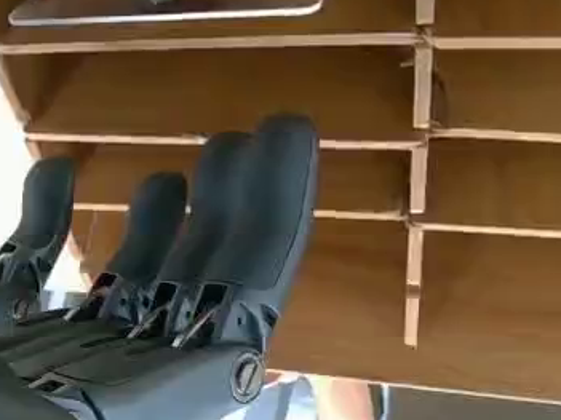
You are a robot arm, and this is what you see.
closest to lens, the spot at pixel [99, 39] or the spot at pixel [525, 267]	spot at pixel [99, 39]
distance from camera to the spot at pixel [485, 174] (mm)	181
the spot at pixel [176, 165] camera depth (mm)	195
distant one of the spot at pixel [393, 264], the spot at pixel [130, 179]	spot at pixel [393, 264]
